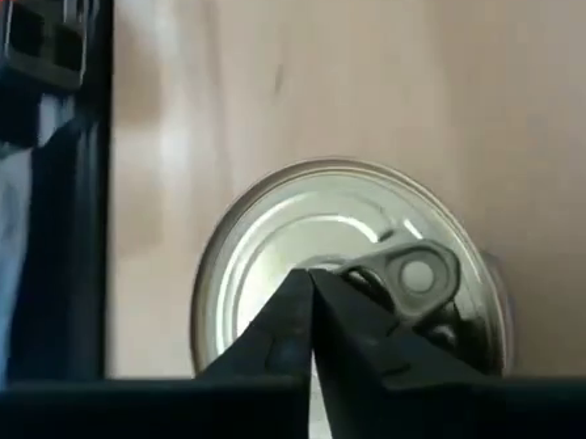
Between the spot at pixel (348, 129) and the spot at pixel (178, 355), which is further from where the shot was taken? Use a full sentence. Comparing the spot at pixel (348, 129) and the spot at pixel (178, 355), the more distant object is the spot at pixel (178, 355).
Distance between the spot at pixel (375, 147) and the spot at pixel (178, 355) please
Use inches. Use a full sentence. The segment joining the spot at pixel (375, 147) and the spot at pixel (178, 355) has a length of 4.3 inches.
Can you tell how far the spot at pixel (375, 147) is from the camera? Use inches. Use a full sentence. The distance from the camera to the spot at pixel (375, 147) is 5.1 inches.
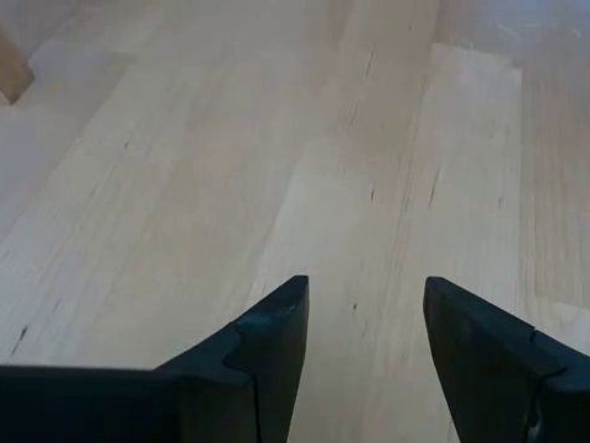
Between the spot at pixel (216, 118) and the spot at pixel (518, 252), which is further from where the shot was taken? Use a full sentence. Comparing the spot at pixel (216, 118) and the spot at pixel (518, 252), the more distant object is the spot at pixel (216, 118).
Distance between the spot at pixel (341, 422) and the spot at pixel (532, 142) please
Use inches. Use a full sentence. The segment joining the spot at pixel (341, 422) and the spot at pixel (532, 142) has a length of 5.5 inches.
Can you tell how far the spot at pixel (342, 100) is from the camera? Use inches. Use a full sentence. The distance from the camera to the spot at pixel (342, 100) is 7.1 inches.
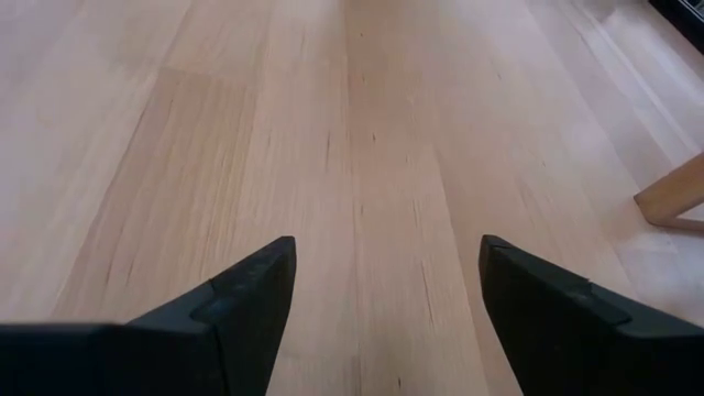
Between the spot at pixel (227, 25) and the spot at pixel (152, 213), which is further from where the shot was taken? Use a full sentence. Comparing the spot at pixel (227, 25) and the spot at pixel (152, 213), the more distant object is the spot at pixel (227, 25).
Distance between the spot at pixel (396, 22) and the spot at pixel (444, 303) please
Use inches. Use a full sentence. The segment joining the spot at pixel (396, 22) and the spot at pixel (444, 303) has a length of 8.2 inches.
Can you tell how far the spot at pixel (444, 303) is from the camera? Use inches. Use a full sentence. The distance from the camera to the spot at pixel (444, 303) is 5.6 inches.
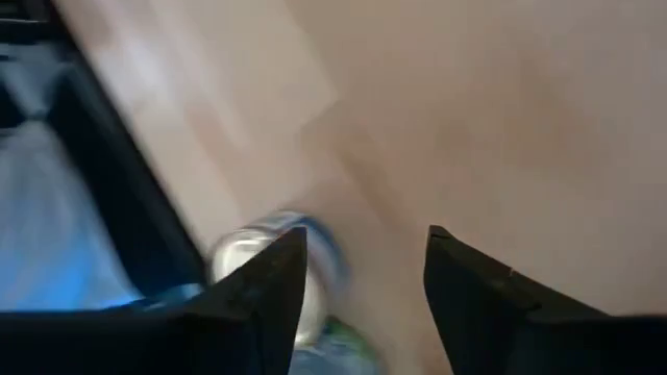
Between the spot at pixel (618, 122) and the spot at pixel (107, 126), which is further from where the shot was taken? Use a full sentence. Comparing the spot at pixel (618, 122) and the spot at pixel (107, 126), the more distant object is the spot at pixel (107, 126).
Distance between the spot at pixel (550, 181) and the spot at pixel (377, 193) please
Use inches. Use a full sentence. The segment joining the spot at pixel (550, 181) and the spot at pixel (377, 193) has a length of 3.6 inches.
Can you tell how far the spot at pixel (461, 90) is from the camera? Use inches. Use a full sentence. The distance from the camera to the spot at pixel (461, 90) is 6.7 inches.
